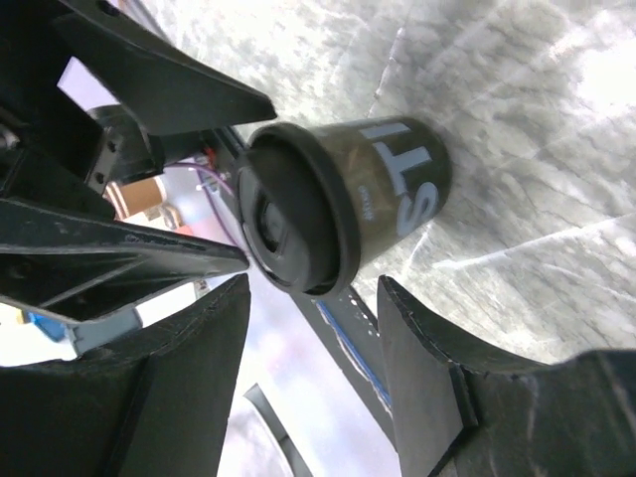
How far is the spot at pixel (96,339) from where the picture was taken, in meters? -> The camera is 2.188 m from the spot at pixel (96,339).
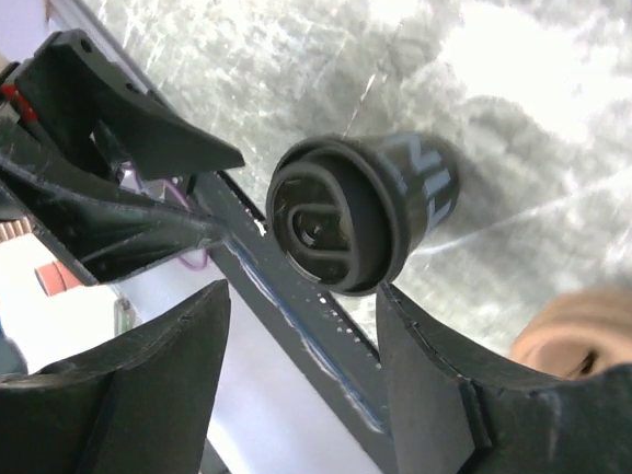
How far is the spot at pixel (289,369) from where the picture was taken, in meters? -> The camera is 0.506 m from the spot at pixel (289,369).
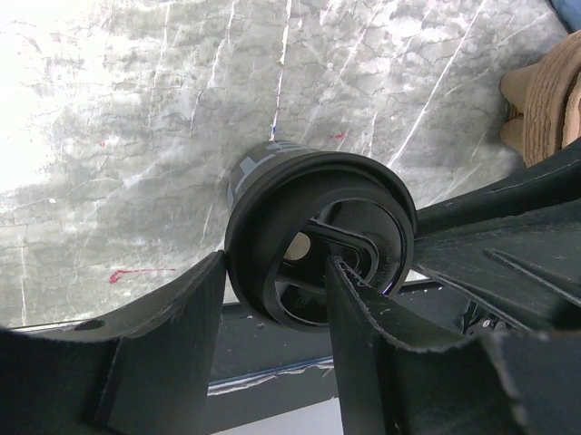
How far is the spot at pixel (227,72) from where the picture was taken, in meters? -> The camera is 0.204 m from the spot at pixel (227,72).
